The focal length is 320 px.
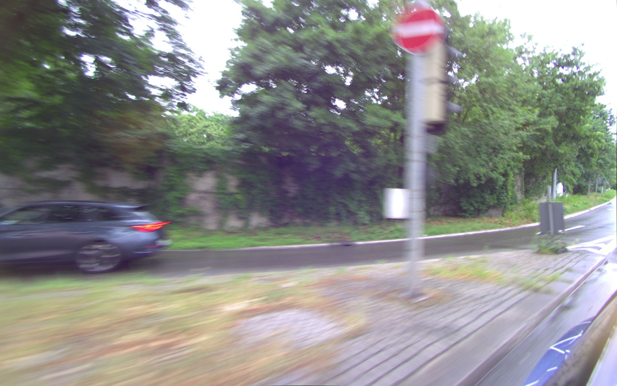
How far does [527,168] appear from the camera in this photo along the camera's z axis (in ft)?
88.9

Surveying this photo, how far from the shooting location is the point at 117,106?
12102mm

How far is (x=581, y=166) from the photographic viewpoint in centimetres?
3374

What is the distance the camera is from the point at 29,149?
11730mm

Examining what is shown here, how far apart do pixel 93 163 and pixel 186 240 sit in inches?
256

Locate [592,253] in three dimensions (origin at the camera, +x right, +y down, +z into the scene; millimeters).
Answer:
(6438, 1391, 7138)

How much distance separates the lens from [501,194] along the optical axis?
58.0ft

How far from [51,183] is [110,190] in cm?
197

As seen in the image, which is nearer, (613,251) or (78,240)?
(78,240)

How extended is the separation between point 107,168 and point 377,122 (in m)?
11.2

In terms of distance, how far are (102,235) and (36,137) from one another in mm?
10070

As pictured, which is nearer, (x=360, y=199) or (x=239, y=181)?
(x=239, y=181)

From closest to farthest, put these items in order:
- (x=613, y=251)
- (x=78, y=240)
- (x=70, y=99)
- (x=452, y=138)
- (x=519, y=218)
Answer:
(x=78, y=240) < (x=613, y=251) < (x=70, y=99) < (x=452, y=138) < (x=519, y=218)

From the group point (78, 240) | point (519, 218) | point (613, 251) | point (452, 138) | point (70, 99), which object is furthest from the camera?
point (519, 218)

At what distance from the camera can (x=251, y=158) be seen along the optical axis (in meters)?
12.0

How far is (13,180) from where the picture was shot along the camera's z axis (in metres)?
11.9

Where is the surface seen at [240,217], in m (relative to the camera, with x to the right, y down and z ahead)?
(-2.42, 1.02, 12.11)

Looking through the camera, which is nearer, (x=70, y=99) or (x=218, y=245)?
(x=218, y=245)

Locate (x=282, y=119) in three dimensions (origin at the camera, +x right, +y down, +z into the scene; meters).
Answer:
(-0.69, -2.16, 10.31)

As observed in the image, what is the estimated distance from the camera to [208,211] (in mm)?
11728

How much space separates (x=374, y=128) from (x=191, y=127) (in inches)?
1775

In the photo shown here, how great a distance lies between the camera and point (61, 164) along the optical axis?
12724 millimetres

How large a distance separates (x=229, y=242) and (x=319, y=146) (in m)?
4.38
